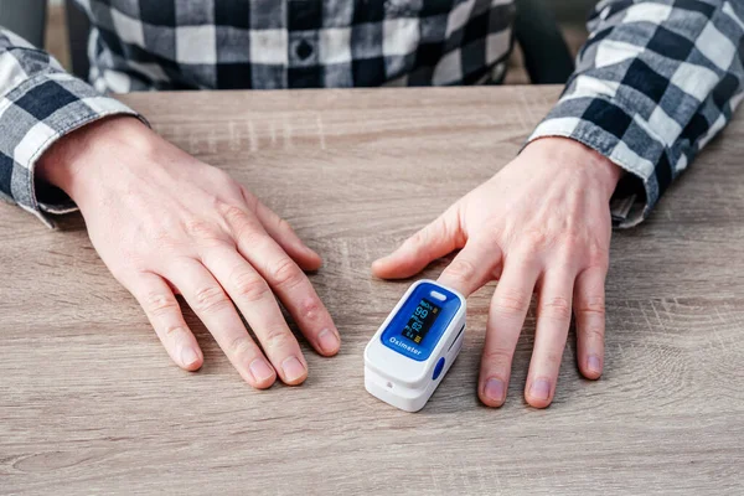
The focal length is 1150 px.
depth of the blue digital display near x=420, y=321 It's 56.4 cm away.
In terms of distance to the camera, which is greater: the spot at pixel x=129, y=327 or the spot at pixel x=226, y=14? Farther: the spot at pixel x=226, y=14
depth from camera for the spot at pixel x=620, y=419 Looks like 55.9 cm.
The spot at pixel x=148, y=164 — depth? Maybe 63.7 cm.
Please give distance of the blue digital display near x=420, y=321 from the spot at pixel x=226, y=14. approx 27.7 cm
